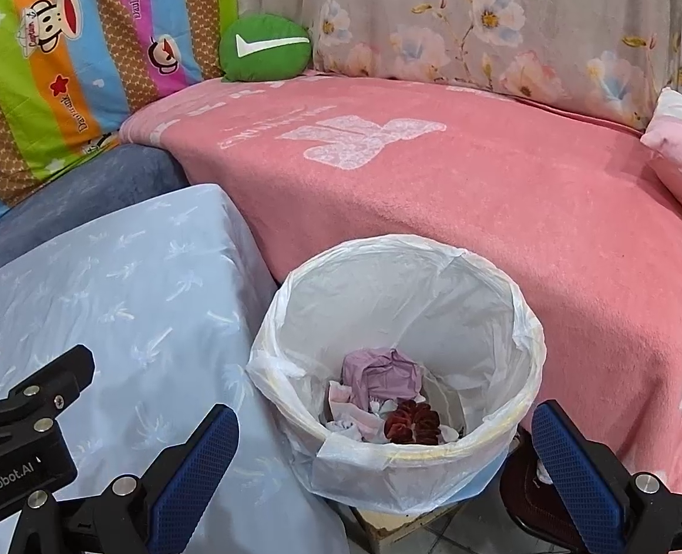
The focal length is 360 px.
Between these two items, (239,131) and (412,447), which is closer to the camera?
(412,447)

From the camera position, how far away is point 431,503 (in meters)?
0.247

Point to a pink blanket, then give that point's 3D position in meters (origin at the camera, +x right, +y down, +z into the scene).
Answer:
(471, 184), at (0.166, -0.122, 0.440)

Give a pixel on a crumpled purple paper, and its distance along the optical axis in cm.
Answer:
(380, 375), 44.9 cm

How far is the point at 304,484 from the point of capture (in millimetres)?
246

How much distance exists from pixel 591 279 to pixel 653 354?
9.9 cm

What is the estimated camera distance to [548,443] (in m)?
0.086

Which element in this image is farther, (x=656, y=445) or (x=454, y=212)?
(x=454, y=212)

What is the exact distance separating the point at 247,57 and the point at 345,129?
823 mm

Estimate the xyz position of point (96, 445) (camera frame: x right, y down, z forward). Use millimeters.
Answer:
(-217, 135, 236)

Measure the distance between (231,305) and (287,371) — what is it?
11.9 cm

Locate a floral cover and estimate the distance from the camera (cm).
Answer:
[471, 2], 70.2 cm

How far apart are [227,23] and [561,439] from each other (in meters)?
1.529

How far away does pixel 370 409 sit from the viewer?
0.434 metres

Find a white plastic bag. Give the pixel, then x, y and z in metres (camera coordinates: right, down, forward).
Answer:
(501, 349), at (0.162, 0.072, 0.339)

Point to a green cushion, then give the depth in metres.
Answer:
[264,47], 1.120 metres

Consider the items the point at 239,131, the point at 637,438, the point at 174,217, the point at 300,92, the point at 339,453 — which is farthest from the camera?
the point at 300,92

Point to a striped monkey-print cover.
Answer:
[49, 49]

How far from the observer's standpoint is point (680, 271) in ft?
0.962

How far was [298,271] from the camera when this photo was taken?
0.356 m

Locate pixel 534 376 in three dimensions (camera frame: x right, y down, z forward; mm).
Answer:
(145, 74, 240)

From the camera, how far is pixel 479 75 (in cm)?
84.6

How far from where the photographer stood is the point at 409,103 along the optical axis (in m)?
0.754
